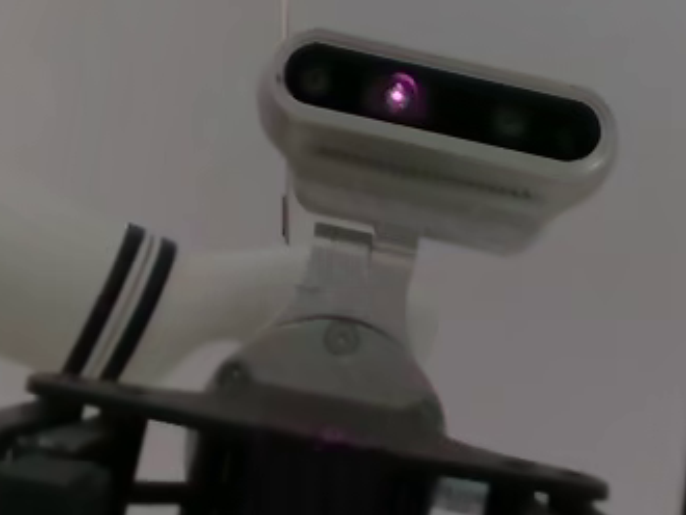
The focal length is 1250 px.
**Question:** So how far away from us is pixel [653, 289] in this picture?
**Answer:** 31.2 inches

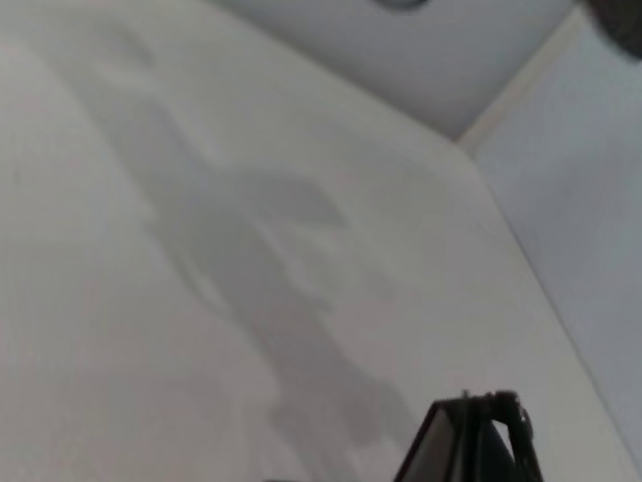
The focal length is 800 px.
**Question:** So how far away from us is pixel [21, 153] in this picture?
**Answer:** 14.0 inches

